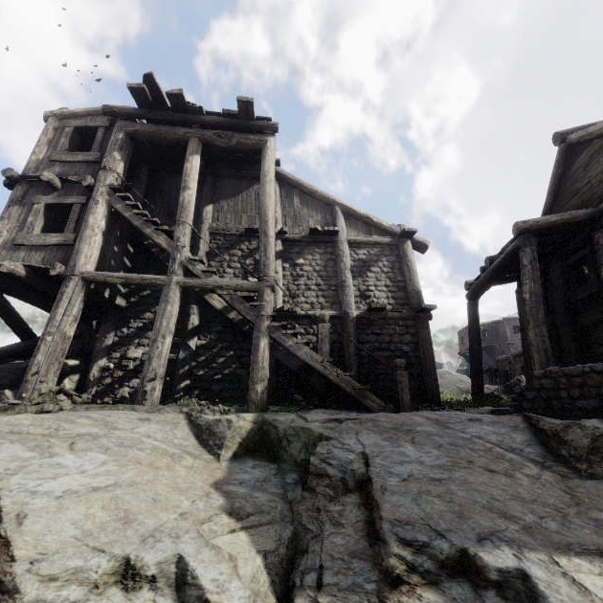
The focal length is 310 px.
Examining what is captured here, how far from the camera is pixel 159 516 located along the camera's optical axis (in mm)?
3205

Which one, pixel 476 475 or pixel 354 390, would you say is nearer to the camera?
pixel 476 475

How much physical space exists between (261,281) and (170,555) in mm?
5803

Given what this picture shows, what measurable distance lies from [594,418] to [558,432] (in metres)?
0.62

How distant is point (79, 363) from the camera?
8980 millimetres

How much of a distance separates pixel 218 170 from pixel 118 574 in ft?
38.1

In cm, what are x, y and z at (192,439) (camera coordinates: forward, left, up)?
(496, 174, -222)

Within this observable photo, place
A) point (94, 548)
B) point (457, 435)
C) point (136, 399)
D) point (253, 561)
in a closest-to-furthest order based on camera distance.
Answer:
point (94, 548), point (253, 561), point (457, 435), point (136, 399)

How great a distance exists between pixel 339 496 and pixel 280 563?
105cm

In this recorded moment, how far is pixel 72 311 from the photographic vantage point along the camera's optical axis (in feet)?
23.8

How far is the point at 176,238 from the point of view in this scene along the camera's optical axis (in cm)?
808

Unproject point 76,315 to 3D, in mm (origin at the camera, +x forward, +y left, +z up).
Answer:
(7298, 5335, -326)

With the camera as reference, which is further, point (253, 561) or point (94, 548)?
point (253, 561)

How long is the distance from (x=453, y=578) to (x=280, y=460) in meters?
2.85

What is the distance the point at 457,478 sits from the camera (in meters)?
3.66

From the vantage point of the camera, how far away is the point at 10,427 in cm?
368

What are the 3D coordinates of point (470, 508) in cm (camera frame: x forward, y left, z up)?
(322, -178, -218)

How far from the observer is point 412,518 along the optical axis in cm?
323

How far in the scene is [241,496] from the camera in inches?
157

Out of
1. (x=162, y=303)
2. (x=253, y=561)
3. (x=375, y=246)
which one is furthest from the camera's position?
(x=375, y=246)

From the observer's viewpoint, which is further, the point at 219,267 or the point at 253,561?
the point at 219,267

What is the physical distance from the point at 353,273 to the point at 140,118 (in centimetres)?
831

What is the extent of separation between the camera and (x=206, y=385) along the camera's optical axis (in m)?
9.00
